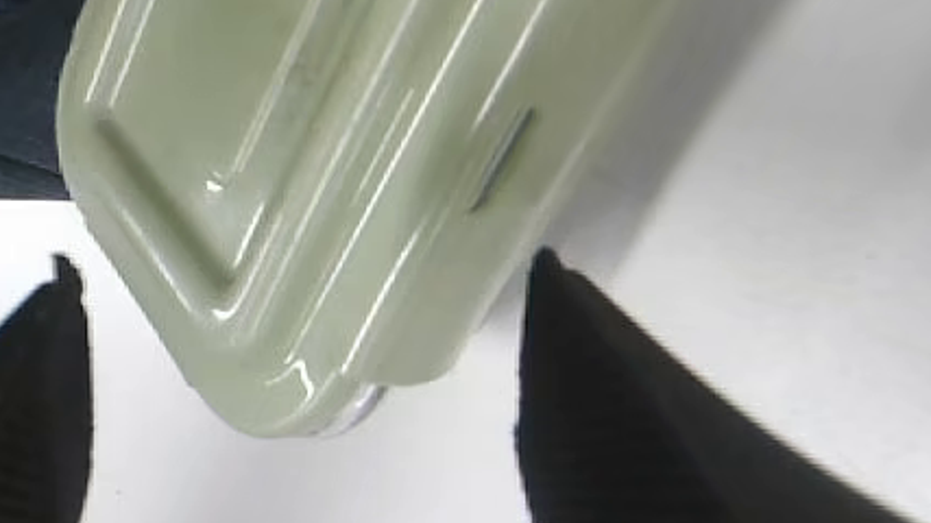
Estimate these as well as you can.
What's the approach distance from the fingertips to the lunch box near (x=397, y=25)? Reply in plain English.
About 4.2 cm, forward only.
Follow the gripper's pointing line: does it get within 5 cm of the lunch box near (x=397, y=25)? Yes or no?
Yes
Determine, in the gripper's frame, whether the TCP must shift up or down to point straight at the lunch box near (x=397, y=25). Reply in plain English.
Go up.
